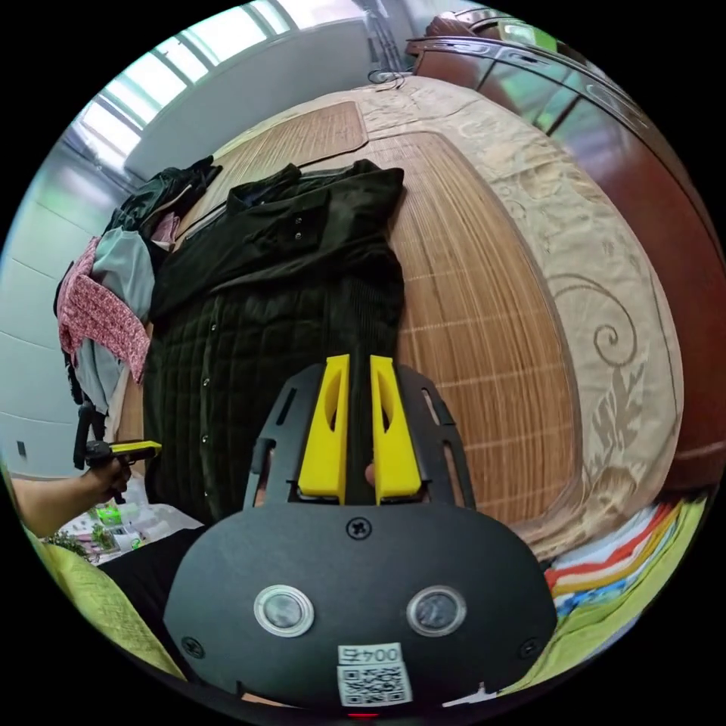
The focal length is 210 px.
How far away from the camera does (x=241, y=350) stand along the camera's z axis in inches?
11.18

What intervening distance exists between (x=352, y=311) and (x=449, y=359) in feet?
0.412

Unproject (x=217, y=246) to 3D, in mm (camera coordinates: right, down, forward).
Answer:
(-313, -254, 337)

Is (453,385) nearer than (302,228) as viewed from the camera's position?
Yes

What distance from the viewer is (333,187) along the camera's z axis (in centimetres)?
29.3

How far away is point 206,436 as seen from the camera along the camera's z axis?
0.273 m

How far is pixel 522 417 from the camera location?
19.2 cm

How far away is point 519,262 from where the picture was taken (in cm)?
21.8

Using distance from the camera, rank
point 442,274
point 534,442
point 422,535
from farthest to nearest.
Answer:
point 442,274 → point 534,442 → point 422,535

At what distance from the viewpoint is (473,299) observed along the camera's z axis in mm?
231

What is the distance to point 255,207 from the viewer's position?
326 mm

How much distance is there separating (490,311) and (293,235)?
11.88 inches

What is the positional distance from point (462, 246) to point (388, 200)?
13.7 centimetres

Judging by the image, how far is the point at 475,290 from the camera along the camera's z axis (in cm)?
23.3

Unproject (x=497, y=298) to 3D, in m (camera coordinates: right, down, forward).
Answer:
(0.164, -0.084, 0.223)

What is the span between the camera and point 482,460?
197 millimetres

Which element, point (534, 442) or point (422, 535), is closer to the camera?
point (422, 535)

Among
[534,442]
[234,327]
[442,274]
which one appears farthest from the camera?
[234,327]

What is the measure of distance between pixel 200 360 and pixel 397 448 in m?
0.383

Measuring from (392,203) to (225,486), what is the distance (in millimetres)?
511

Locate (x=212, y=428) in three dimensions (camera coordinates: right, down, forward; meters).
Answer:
(-0.244, 0.099, 0.275)

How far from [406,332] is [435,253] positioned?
122mm

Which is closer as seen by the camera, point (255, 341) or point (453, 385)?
point (453, 385)
